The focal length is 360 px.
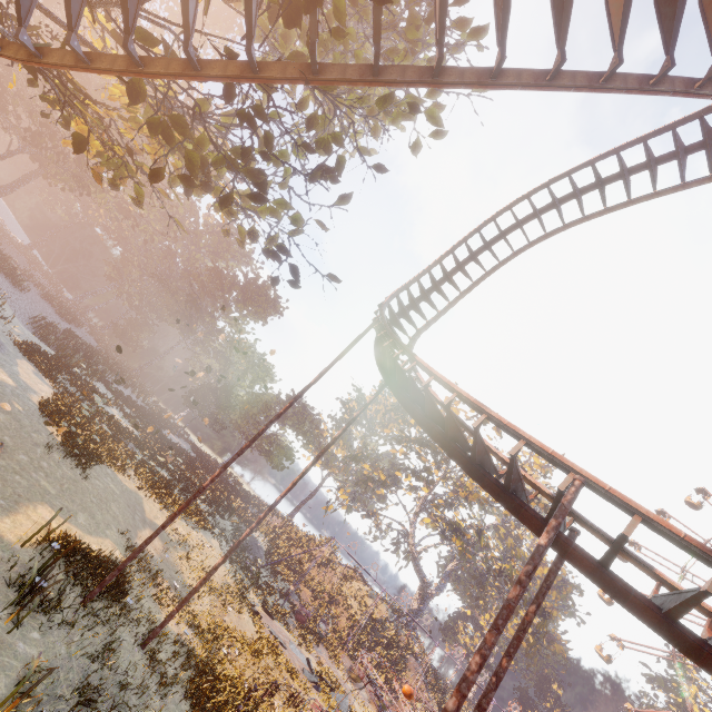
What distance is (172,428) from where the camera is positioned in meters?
46.3

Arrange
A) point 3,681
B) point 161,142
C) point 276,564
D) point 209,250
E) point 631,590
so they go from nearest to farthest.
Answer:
point 631,590 < point 3,681 < point 161,142 < point 276,564 < point 209,250

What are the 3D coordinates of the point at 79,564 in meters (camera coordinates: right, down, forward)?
(-7.96, 6.01, 10.25)

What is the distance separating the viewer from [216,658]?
12.6m

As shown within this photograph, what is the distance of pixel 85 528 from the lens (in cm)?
1223

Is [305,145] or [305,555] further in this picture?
[305,555]

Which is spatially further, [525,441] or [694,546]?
[525,441]

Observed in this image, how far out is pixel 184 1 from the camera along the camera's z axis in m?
5.03

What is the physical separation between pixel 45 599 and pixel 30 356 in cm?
1879

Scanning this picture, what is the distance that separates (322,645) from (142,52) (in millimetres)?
59709

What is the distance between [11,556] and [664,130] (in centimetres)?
2279

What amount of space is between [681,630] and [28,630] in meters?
11.7

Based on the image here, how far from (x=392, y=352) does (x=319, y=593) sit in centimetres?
3442

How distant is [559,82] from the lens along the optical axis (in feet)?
18.2

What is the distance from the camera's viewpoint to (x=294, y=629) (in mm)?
24672

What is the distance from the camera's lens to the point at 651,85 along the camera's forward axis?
18.9ft

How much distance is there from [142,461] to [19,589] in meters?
17.7

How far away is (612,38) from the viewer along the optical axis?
211 inches

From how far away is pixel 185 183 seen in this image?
808 cm

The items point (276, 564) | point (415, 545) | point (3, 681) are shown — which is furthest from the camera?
point (415, 545)

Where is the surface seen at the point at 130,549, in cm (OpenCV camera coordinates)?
(-905, 775, 1430)

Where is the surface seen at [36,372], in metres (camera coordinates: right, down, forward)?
(-18.77, 0.95, 20.89)

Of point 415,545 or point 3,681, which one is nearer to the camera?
point 3,681
